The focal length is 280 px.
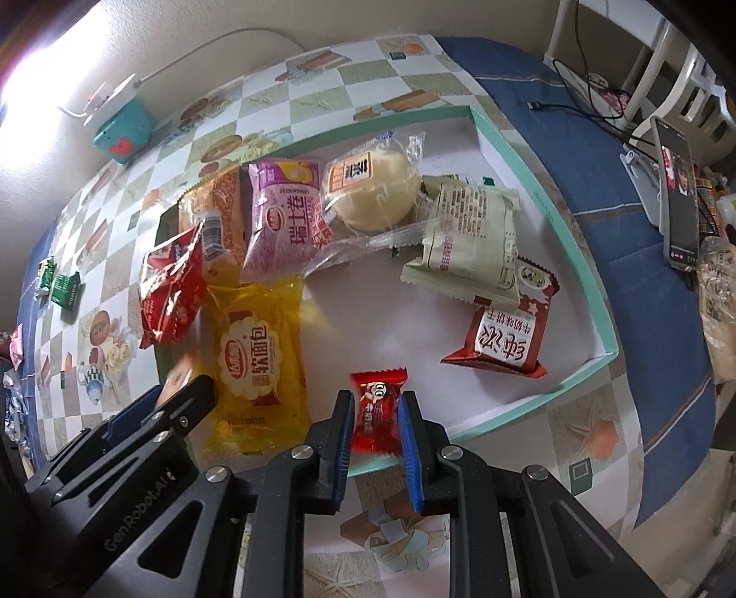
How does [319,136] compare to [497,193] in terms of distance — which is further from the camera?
[319,136]

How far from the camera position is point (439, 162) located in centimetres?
20.1

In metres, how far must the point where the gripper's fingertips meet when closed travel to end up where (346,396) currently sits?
0.024

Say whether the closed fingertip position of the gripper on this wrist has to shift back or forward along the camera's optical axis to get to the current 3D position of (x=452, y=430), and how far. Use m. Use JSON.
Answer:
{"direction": "forward", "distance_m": 0.027}

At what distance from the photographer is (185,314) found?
0.398 feet

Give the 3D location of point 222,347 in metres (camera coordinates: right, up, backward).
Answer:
(-0.077, -0.012, -0.131)

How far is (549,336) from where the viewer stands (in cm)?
16.3

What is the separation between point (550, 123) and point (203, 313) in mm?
371

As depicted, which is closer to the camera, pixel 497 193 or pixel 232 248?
pixel 497 193

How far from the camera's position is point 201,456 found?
0.433 ft

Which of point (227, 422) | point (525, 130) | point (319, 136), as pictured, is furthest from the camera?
point (525, 130)

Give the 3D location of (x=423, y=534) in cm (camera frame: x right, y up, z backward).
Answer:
(3.2, -13.3, -14.1)

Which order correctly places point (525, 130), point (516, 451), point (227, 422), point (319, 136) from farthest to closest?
point (525, 130) > point (319, 136) > point (516, 451) > point (227, 422)

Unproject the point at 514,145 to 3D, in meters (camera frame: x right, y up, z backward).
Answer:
(0.133, 0.168, -0.202)

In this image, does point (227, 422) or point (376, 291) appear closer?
point (227, 422)

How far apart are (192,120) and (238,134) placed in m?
0.137

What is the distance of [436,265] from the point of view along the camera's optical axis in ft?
0.454

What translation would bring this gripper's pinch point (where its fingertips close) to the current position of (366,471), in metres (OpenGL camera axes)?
(-0.004, -0.039, -0.002)

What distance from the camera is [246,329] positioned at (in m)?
0.136

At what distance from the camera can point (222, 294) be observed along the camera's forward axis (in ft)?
0.483

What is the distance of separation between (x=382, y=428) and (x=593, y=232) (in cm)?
23.1

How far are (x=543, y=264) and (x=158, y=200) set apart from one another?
1.249 feet

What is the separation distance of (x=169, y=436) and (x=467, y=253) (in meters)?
0.151

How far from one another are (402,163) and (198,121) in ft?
1.123

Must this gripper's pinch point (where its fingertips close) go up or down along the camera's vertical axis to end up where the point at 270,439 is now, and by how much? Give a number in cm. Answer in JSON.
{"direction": "down", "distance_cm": 2.4}

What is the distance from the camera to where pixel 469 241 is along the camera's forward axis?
0.451 ft

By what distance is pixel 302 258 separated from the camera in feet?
0.523
